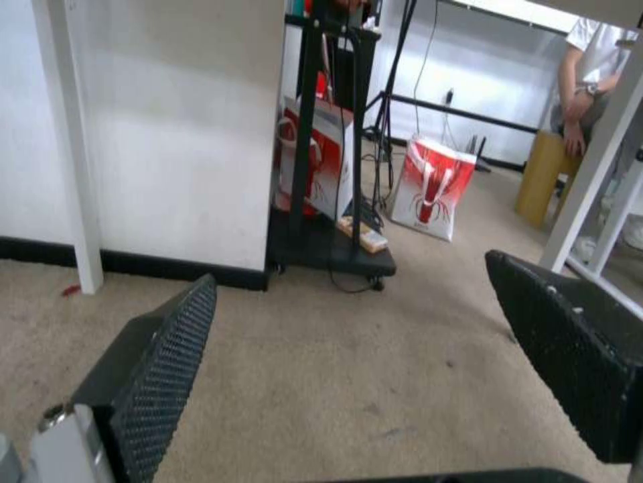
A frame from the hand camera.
Out of pixel column 65, row 208 and pixel column 438, row 149, closest to the camera is pixel column 65, row 208.
Behind pixel column 561, row 82, at a greater camera distance, sits pixel column 497, row 67, by 0.980 m.
Measured from the camera, pixel column 235, row 280 is 0.901 m away.
The depth at pixel column 112, row 401 is 0.064 m.
By my estimate, pixel column 47, row 268 is 0.815 m from the camera.
A straight line from pixel column 561, row 82 to pixel column 497, row 67 would be 1.105 m long.
